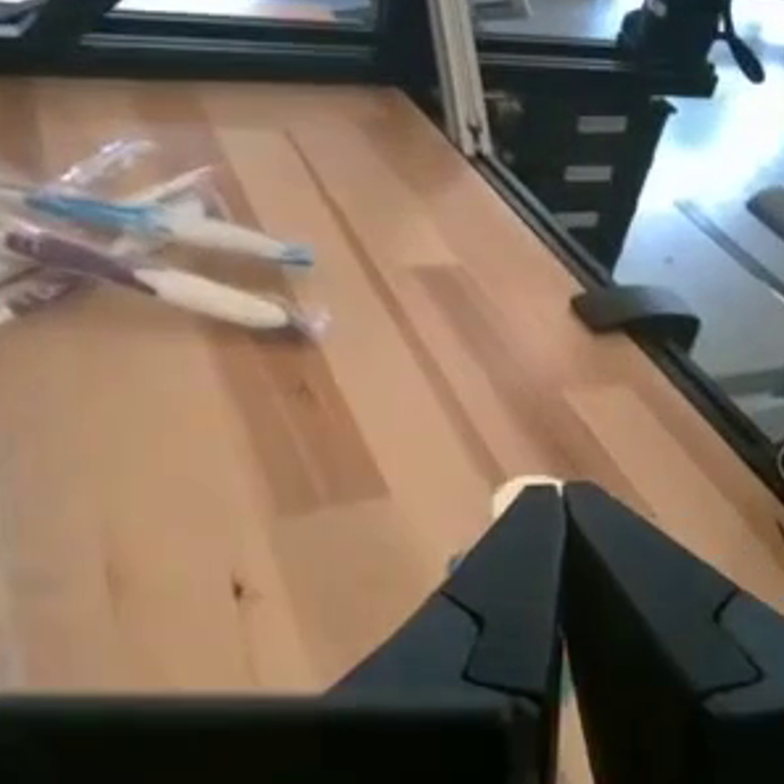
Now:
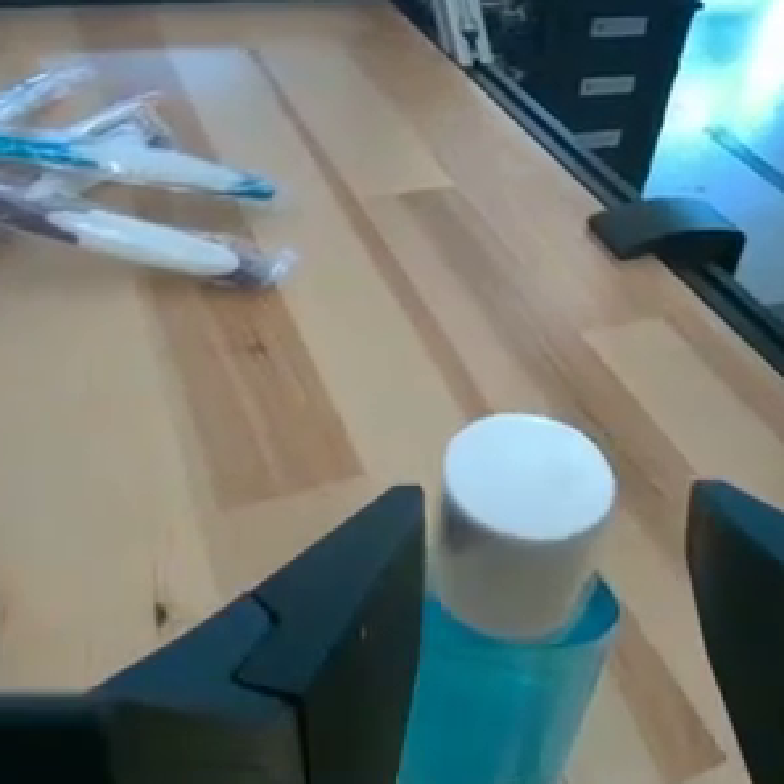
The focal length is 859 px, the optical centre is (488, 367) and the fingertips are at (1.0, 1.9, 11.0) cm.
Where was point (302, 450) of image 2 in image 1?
[340, 473]
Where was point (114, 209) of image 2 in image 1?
[185, 269]
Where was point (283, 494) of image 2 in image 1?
[327, 507]
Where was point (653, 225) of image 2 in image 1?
[623, 308]
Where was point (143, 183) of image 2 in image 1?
[207, 247]
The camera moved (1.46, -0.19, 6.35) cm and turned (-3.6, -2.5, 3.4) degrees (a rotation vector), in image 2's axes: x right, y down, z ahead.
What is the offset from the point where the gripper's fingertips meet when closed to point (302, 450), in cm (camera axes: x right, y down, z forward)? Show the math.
Same point in image 1: (340, 473)
Lens distortion: small
Without the rotation = (340, 473) rotated by (3.6, 2.5, -3.4) degrees = (384, 425)
Disparity in x = 384 - 302 = 82 px
Pixels from centre = 384 - 488 = -104 px
Depth = (focal length * move right - pixels from centre * move ahead) / disparity = (859 * 1.46 - (-104) * 6.35) / 82 = (1254.14 - (-660.4)) / 82 = 1914.54 / 82 = 23.3 cm
Right of the camera = (x - centre x) * depth / focal length = (302 - 488) * 23.3 / 859 = -5.0 cm
Down from the camera = (y - centre y) * depth / focal length = (450 - 367) * 23.3 / 859 = 2.3 cm
Offset = (right, down, depth) - fingertips = (-5.0, 2.3, 23.3) - (1.0, 1.9, 11.0) = (-6.0, 0.4, 12.3) cm
Would the fingertips close on that exact spot? no
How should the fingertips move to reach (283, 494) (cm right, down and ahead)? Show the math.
Same point in image 1: (327, 507)
Lens distortion: small
Without the rotation = (327, 507) rotated by (3.6, 2.5, -3.4) degrees = (374, 459)
Disparity in x = 374 - 283 = 91 px
Pixels from centre = 374 - 488 = -114 px
Depth = (focal length * move right - pixels from centre * move ahead) / disparity = (859 * 1.46 - (-114) * 6.35) / 91 = (1254.14 - (-723.9)) / 91 = 1978.04 / 91 = 21.7 cm
Right of the camera = (x - centre x) * depth / focal length = (283 - 488) * 21.7 / 859 = -5.2 cm
Down from the camera = (y - centre y) * depth / focal length = (494 - 367) * 21.7 / 859 = 3.2 cm
Offset = (right, down, depth) - fingertips = (-5.2, 3.2, 21.7) - (1.0, 1.9, 11.0) = (-6.2, 1.3, 10.7) cm
Would the fingertips close on that exact spot? no
